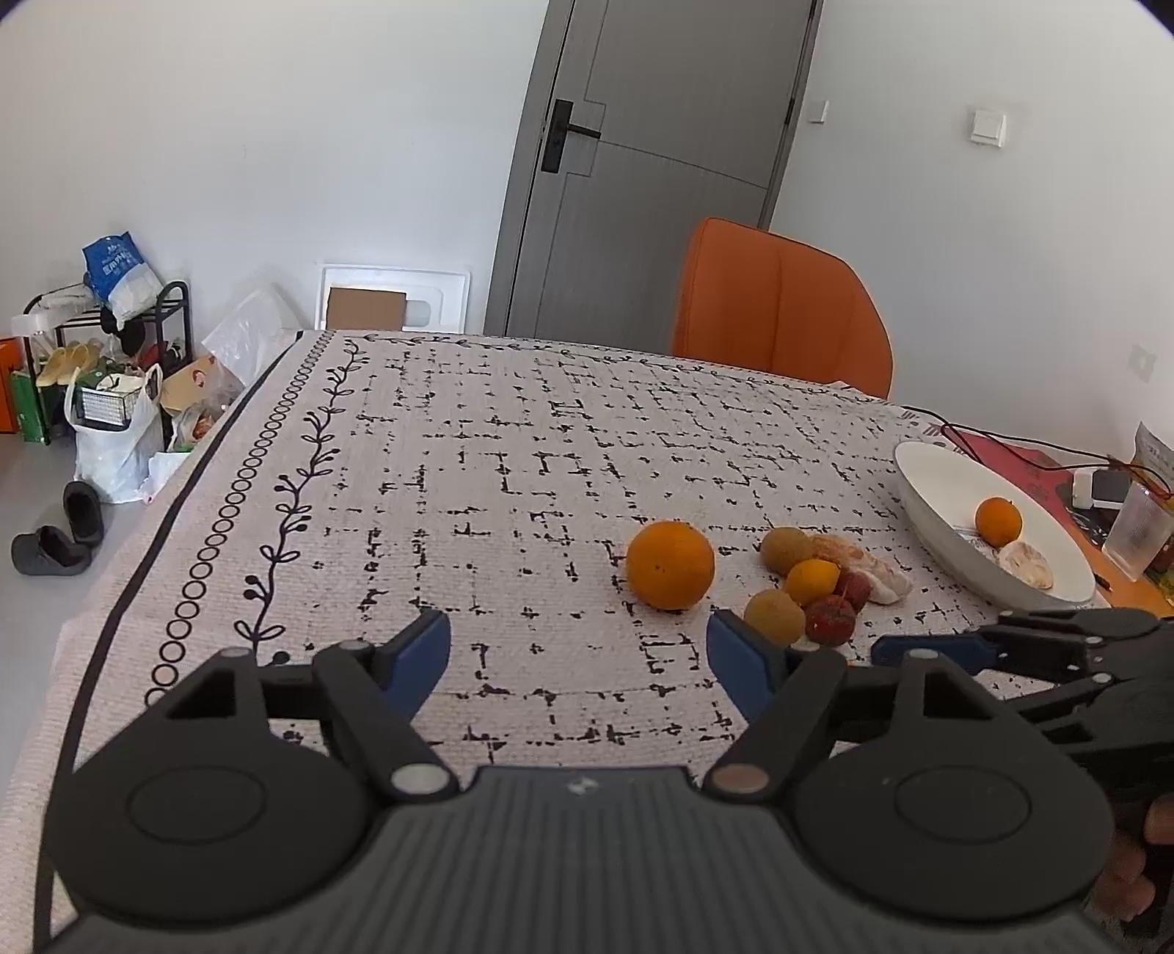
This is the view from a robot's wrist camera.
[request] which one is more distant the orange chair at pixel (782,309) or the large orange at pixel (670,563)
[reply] the orange chair
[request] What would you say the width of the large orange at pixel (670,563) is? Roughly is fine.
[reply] 4 centimeters
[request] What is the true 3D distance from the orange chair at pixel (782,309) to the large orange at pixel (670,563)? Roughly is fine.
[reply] 77 centimeters
